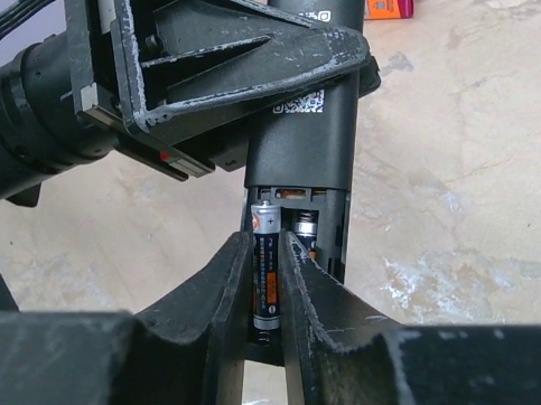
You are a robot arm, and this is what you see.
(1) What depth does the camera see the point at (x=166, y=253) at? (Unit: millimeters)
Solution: I'd estimate 425 millimeters.
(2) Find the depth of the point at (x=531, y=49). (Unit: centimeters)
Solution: Estimated at 42.1 centimeters.
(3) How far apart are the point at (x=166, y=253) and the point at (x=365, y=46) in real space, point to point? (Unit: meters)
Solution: It comes to 0.325 meters.
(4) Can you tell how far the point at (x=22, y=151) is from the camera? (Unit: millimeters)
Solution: Estimated at 193 millimeters.
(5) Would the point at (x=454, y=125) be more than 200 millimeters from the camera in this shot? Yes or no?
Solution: Yes
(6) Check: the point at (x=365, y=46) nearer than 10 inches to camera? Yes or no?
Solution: Yes
